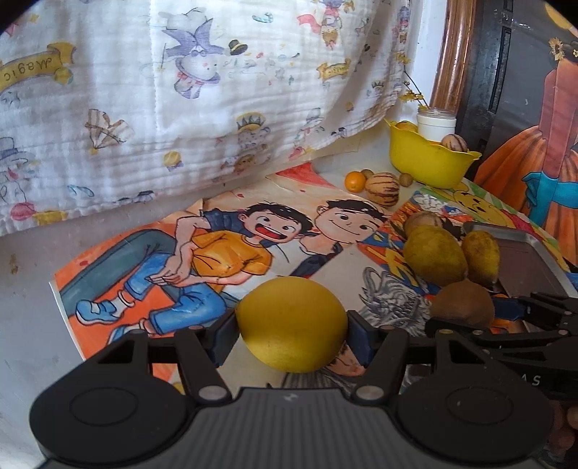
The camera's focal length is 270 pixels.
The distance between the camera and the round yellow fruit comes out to 12.7 centimetres.
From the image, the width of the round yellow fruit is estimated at 5.5 centimetres.
